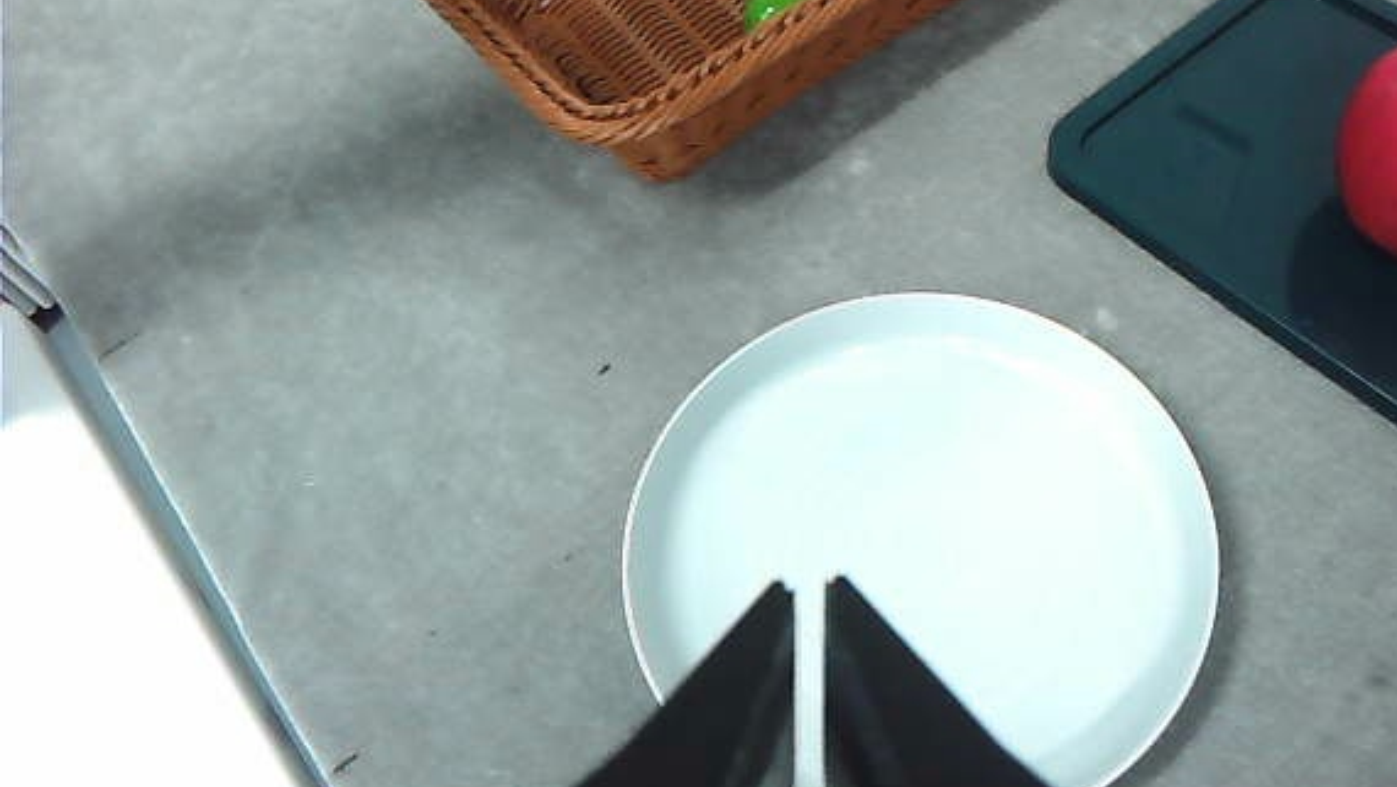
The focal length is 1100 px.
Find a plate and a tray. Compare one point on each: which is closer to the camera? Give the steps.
Plate: at (935, 449), depth: about 38.1 cm
Tray: at (1202, 150), depth: about 43.8 cm
Compare the depths: 38.1 < 43.8
Closer to the camera: plate
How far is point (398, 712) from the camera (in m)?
0.359
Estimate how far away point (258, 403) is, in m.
0.438
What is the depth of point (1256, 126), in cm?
44.1
